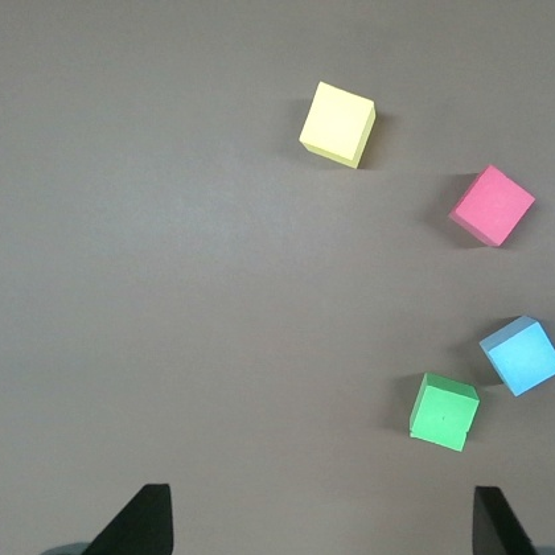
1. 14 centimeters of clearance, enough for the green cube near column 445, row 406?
yes
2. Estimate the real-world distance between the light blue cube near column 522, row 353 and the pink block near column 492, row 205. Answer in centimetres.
The light blue cube near column 522, row 353 and the pink block near column 492, row 205 sit about 15.9 centimeters from each other.
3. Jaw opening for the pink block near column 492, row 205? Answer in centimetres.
The width across the pink block near column 492, row 205 works out to 6.2 centimeters.
